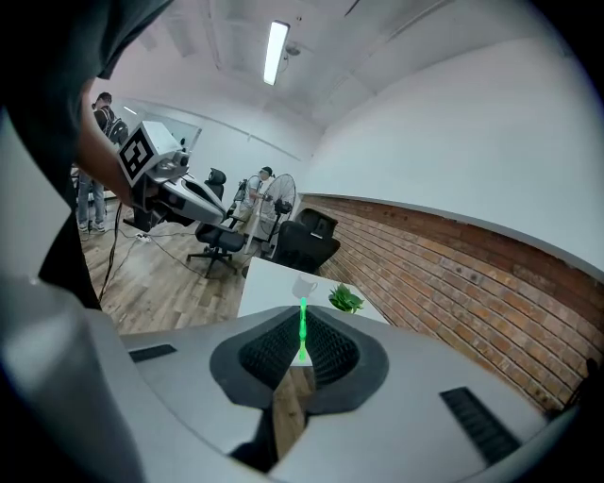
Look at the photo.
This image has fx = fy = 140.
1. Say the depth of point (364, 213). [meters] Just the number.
1.26
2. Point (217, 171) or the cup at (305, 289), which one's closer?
cup at (305, 289)
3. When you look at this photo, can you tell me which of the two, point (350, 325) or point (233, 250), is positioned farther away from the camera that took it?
point (233, 250)
